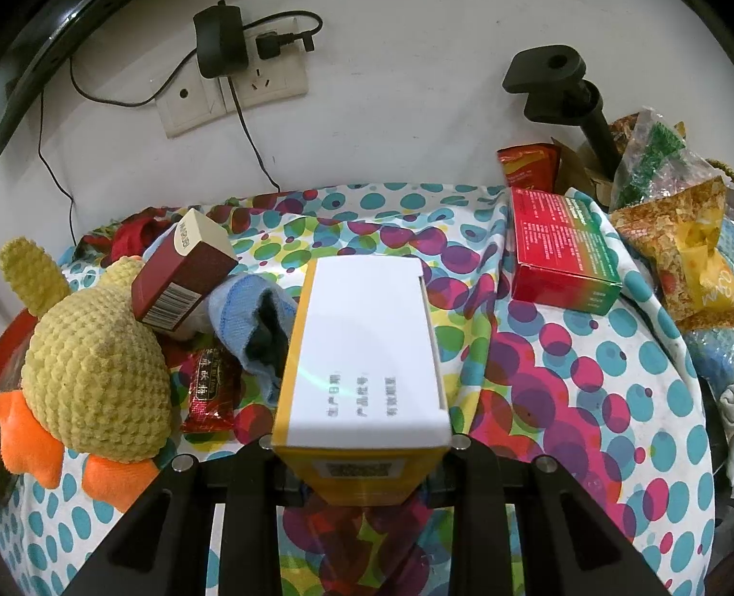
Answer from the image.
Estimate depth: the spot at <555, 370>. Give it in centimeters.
13.3 centimeters

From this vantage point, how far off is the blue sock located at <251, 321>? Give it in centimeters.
11.0 centimeters

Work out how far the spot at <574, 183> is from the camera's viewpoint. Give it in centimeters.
23.1 centimeters

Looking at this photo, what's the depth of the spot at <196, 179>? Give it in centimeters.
28.9 centimeters

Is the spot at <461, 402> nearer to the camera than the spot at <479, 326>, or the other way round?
the spot at <461, 402>

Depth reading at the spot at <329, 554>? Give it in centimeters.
8.6 centimeters

